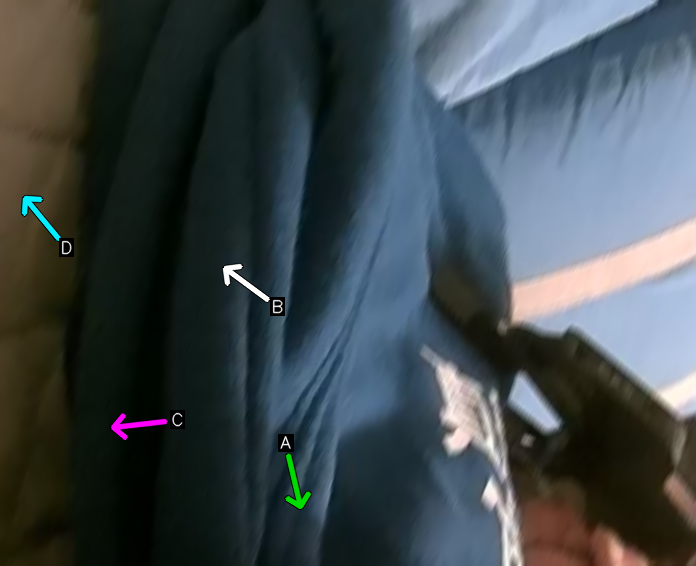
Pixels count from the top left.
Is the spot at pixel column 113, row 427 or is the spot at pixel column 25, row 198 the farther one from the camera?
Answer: spot at pixel column 25, row 198
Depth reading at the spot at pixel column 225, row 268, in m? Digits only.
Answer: 0.107
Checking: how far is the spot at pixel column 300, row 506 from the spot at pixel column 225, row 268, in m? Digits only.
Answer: 0.036
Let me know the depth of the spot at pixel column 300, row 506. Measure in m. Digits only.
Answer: 0.105
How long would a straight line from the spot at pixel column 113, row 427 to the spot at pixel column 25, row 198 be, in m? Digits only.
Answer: 0.060
